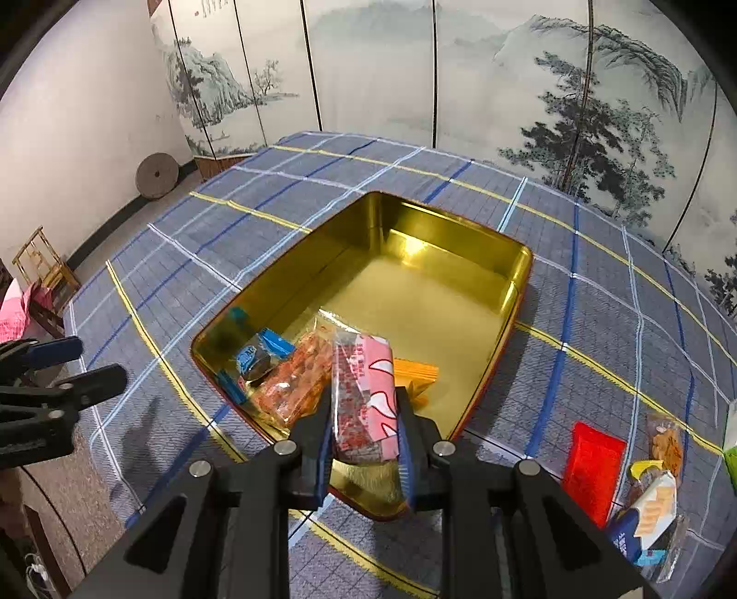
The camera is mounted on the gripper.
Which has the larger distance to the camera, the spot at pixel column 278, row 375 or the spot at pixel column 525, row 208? the spot at pixel column 525, row 208
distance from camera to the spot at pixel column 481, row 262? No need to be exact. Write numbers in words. twenty-five centimetres
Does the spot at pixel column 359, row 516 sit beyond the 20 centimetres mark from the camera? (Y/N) N
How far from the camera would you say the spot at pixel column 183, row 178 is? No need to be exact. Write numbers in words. two hundred twenty-three centimetres
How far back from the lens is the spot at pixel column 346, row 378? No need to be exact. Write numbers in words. ten centimetres
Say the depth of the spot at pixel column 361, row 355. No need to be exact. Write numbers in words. eleven centimetres
